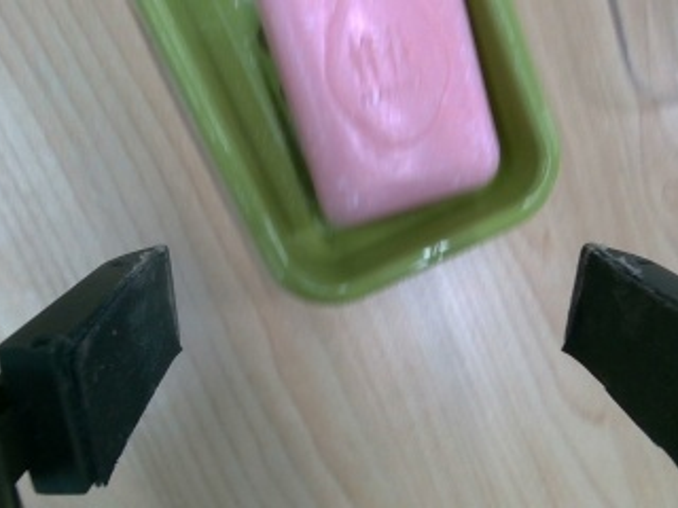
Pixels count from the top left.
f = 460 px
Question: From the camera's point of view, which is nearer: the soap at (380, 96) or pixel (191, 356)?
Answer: soap at (380, 96)

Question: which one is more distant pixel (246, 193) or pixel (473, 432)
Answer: pixel (473, 432)

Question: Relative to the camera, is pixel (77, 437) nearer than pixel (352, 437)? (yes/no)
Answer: Yes.

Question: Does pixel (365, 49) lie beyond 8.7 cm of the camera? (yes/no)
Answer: Yes.

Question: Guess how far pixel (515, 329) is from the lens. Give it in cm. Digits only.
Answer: 18.2

